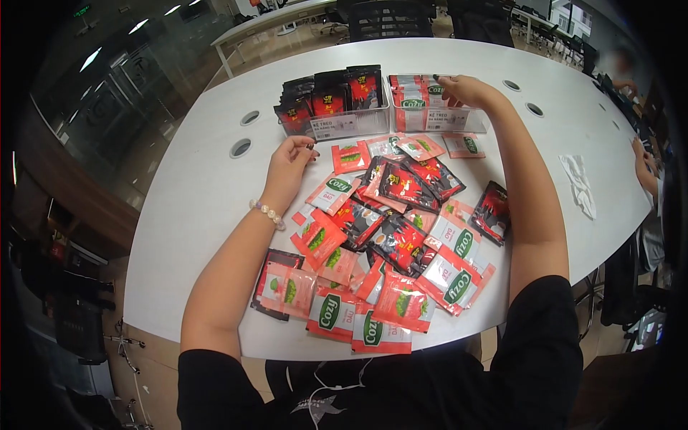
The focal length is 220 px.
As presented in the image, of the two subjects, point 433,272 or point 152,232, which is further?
point 152,232

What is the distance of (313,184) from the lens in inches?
14.70

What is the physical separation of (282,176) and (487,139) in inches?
15.52

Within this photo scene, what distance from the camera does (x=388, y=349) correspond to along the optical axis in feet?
0.775

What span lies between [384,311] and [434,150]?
0.912 ft

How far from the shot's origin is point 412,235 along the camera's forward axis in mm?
289

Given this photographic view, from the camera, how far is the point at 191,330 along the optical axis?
0.207 metres

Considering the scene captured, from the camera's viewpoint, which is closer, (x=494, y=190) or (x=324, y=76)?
(x=494, y=190)

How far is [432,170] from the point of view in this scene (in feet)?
1.089

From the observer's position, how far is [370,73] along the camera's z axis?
37.2 cm

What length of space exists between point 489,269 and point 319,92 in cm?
40.4

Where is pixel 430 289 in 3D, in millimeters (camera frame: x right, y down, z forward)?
(109, 93, 247)

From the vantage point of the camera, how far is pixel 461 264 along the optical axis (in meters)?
0.249

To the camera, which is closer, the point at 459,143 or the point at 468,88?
the point at 468,88

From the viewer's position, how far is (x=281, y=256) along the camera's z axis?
314 millimetres

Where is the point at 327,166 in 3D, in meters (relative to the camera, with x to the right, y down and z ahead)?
(-0.028, -0.087, 0.388)

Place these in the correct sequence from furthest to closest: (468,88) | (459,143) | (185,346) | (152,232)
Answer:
(152,232)
(459,143)
(468,88)
(185,346)

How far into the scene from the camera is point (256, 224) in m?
0.299

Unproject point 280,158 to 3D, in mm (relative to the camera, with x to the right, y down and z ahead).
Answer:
(-94, -86, 319)

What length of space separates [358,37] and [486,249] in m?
1.031

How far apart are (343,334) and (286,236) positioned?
0.171 meters

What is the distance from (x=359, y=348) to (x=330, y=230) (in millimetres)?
165

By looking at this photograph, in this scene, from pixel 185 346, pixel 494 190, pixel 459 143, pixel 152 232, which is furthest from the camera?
pixel 152 232
